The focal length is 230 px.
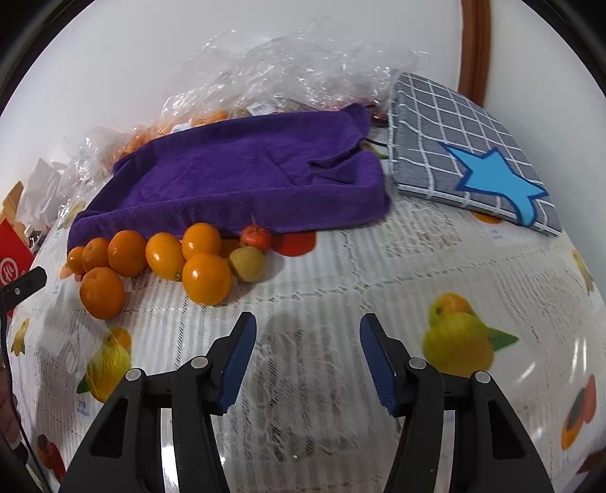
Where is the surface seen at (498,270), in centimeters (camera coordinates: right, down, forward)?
(16.0, 1.0, 14.6)

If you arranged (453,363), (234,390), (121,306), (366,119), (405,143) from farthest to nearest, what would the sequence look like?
(366,119)
(405,143)
(121,306)
(453,363)
(234,390)

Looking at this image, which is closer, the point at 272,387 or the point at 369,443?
the point at 369,443

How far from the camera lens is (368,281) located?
0.497ft

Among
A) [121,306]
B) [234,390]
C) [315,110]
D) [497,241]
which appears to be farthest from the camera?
[315,110]

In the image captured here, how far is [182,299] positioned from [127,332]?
2.23 inches

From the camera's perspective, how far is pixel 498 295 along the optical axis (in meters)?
0.133

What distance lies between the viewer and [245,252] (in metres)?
0.153

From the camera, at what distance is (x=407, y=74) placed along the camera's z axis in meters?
0.293

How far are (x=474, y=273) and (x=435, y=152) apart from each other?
0.161 meters

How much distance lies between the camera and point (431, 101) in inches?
10.74

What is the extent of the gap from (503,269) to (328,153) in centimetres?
22.5

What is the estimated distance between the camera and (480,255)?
15.7cm

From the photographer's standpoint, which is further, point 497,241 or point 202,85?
point 202,85

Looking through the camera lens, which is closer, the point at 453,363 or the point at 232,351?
the point at 232,351

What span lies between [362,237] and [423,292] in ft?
0.209

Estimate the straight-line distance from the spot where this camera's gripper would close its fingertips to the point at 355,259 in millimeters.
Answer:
60

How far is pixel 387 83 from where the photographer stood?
252mm

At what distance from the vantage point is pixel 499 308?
4.98 inches

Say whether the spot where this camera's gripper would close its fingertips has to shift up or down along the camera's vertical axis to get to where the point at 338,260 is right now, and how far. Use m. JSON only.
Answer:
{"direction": "up", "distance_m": 0.035}

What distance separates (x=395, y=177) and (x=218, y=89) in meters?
0.376

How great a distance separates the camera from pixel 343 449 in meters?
0.086

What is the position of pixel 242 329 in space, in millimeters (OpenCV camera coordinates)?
(-29, 31, 97)

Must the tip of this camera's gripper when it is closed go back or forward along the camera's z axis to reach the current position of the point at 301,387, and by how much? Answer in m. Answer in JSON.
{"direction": "back", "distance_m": 0.018}

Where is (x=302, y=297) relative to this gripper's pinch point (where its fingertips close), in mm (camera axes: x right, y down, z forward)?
(-4, -11, 18)

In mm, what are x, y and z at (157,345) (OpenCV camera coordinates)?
(-102, 59, 127)

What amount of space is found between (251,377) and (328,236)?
0.115 m
